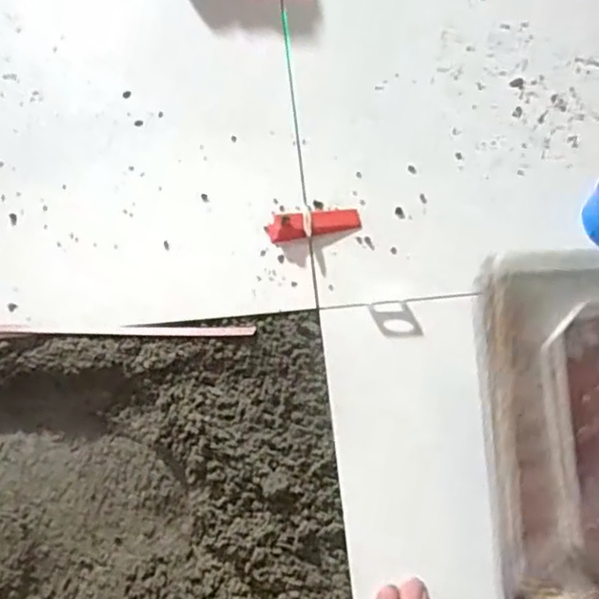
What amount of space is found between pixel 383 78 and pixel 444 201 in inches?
6.90

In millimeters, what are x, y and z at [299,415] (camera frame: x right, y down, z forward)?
(0, 94, 540)

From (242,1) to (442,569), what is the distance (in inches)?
26.08

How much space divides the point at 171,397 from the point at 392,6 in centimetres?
53.1

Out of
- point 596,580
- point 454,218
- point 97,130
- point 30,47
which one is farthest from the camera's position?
point 30,47

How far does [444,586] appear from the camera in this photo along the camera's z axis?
1.556 ft

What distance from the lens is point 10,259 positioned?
0.619m

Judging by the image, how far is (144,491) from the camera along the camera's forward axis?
1.728 feet

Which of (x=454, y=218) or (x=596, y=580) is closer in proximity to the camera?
(x=596, y=580)

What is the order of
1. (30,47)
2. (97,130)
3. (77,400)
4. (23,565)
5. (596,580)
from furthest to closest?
(30,47), (97,130), (77,400), (23,565), (596,580)

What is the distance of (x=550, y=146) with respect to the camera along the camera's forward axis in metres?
0.662

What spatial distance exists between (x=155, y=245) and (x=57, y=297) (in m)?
0.100

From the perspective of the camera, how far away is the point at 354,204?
0.638 m

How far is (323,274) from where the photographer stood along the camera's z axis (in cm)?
59.7

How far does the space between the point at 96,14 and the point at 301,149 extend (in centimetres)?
34.6

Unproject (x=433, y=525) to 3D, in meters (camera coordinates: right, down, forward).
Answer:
(0.099, 0.167, 0.491)

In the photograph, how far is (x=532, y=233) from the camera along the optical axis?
0.606 meters

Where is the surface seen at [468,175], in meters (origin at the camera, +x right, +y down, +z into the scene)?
(0.166, -0.121, 0.647)

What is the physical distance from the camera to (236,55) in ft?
2.491

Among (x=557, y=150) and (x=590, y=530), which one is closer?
(x=590, y=530)

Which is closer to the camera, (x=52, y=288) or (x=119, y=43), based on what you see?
(x=52, y=288)

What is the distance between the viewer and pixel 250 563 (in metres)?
0.461

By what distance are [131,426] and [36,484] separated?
8.7 centimetres
